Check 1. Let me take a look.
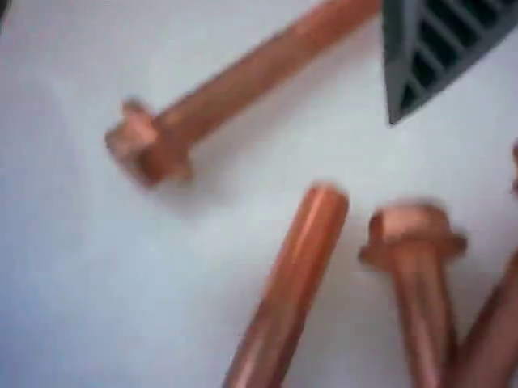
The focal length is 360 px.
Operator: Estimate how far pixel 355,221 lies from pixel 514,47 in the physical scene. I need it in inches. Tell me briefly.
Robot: My estimate is 4.0in.
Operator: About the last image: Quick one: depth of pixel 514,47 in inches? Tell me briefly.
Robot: Around 6.1in.
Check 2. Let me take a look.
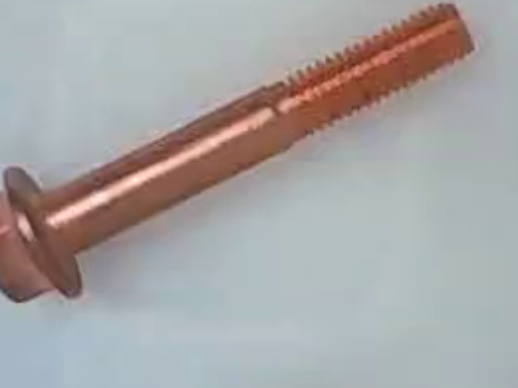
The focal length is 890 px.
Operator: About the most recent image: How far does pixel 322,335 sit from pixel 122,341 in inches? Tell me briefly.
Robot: Roughly 1.7in in a straight line.
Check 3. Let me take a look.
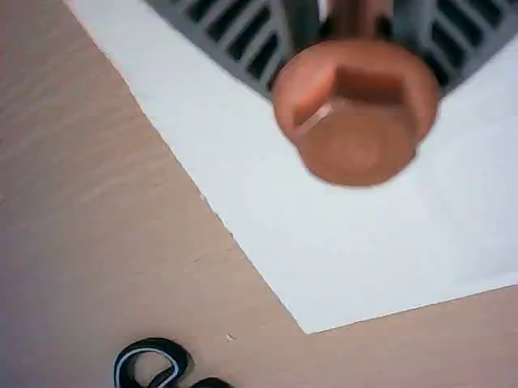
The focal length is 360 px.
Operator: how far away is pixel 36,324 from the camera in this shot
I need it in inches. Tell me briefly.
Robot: About 9.5in from the camera.
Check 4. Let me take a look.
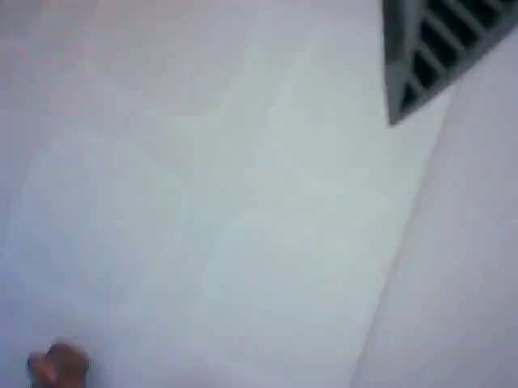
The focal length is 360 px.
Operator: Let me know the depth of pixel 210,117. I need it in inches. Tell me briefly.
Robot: Pixel 210,117 sits about 10.8in away.
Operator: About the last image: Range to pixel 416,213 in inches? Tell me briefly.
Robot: Depth: 10.4in.
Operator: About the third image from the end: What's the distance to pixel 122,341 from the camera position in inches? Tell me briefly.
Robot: Roughly 7.7in from the viewpoint.
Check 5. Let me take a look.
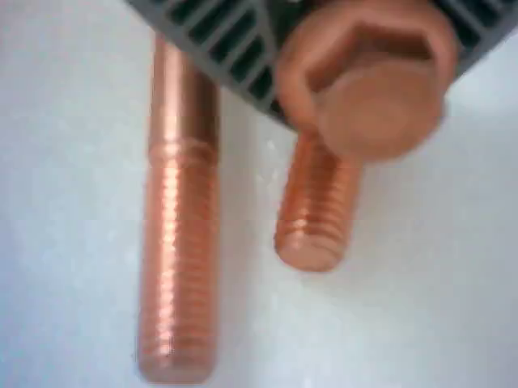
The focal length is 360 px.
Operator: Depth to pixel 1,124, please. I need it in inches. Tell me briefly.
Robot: Roughly 4.6in from the viewpoint.
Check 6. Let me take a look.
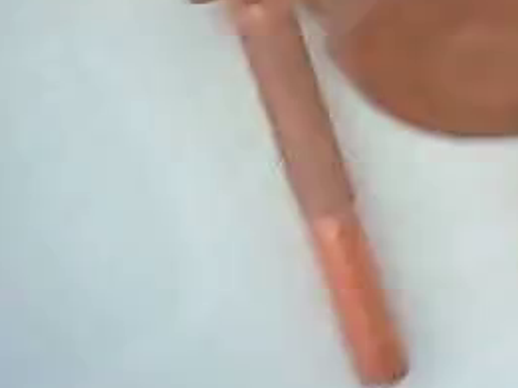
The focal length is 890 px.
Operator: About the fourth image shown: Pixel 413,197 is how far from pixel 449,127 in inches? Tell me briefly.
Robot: Approximately 2.2in.
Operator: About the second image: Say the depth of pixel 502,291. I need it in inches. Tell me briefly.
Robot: I'd estimate 7.7in.
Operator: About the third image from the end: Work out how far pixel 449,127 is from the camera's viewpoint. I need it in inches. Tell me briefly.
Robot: 10.4in or so.
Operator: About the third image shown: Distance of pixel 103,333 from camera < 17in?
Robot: yes
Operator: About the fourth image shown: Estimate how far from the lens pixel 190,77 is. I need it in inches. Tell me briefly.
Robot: 10.8in, roughly.
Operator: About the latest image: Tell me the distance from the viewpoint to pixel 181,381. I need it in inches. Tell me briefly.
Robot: Maybe 12.4in.
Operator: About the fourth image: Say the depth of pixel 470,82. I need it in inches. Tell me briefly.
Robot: Roughly 10.5in.
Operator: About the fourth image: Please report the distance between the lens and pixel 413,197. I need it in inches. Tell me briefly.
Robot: About 10.5in.
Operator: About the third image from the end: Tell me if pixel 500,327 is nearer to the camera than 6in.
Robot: no
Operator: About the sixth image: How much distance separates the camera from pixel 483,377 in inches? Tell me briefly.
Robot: 11.8in.
